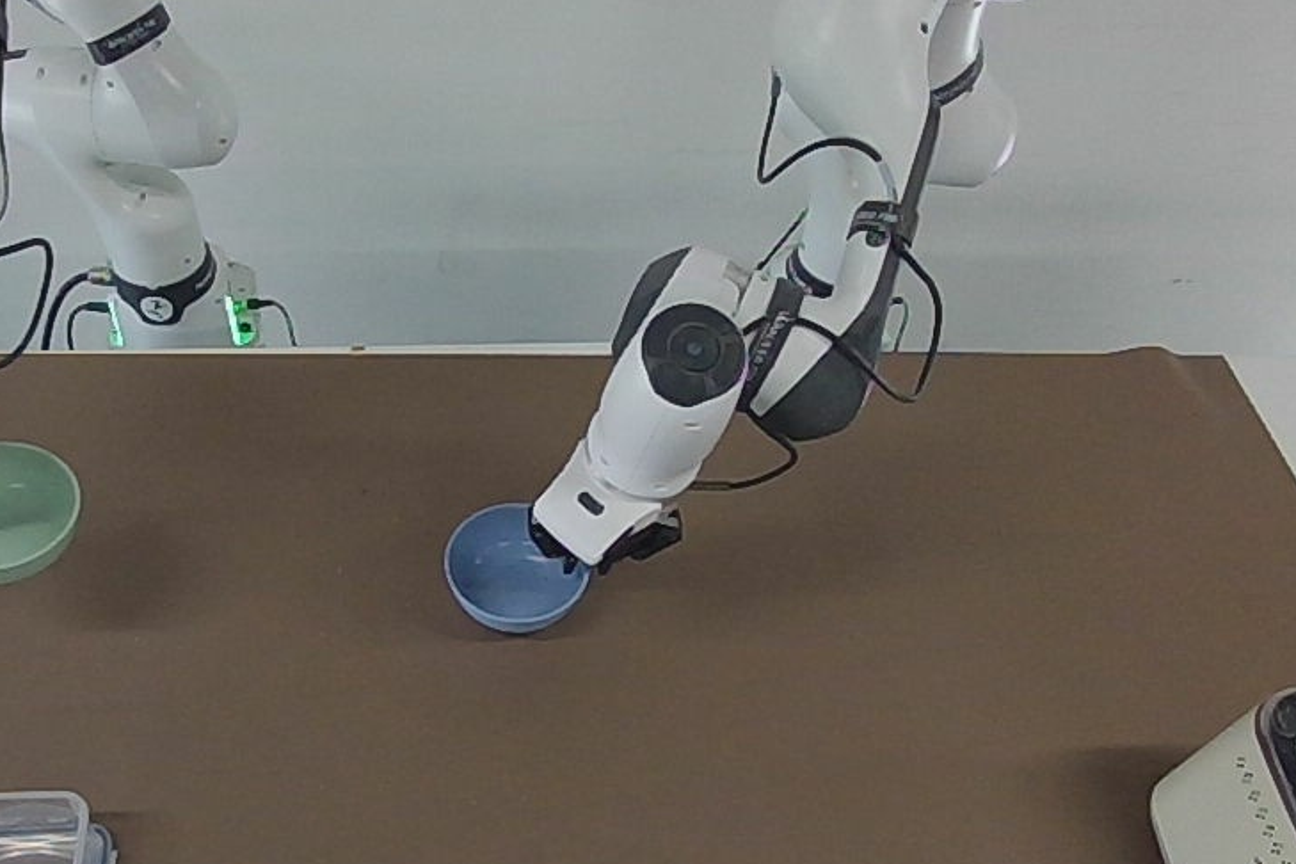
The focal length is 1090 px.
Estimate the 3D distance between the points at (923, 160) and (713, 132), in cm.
105.5
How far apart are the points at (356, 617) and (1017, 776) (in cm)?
61.1
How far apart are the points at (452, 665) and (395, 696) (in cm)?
6.1
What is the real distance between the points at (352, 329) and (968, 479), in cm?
122.5
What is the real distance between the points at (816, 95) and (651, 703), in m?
0.516
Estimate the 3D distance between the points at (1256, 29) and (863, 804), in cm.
145.7
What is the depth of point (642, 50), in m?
1.611
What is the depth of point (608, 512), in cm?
80.6
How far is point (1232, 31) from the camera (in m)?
1.621
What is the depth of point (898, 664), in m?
1.018
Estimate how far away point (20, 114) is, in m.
1.090
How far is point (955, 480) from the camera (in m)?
1.149
